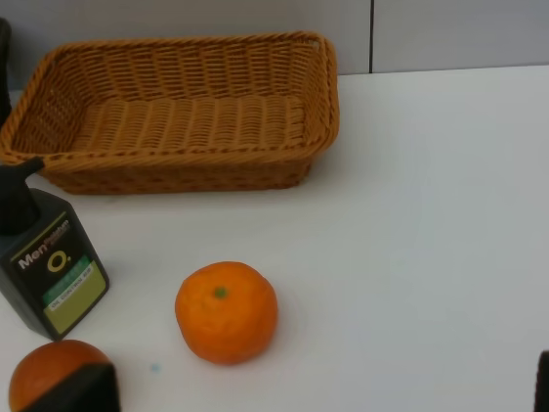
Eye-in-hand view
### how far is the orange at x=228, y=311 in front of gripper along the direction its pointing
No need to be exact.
In the gripper's forward direction, the gap from the tips to the orange at x=228, y=311 measures 242 mm.

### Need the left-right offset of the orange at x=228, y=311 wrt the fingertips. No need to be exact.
With respect to the gripper tips, the lateral displacement of the orange at x=228, y=311 is 56 mm left.

